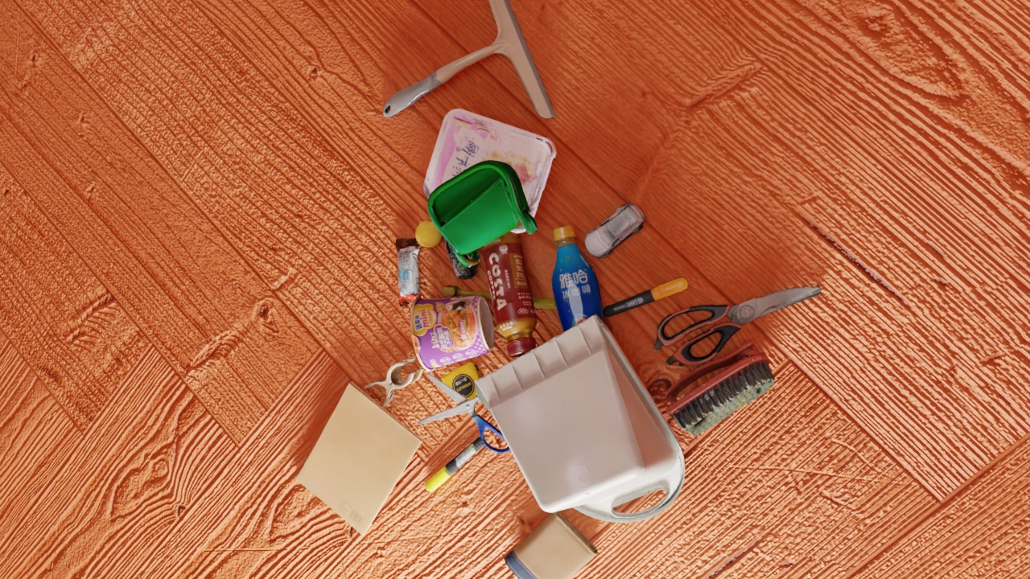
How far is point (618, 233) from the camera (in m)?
0.996
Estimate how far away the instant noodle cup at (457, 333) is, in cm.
106.5
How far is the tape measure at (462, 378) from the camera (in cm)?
110.3
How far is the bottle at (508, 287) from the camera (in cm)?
103.9
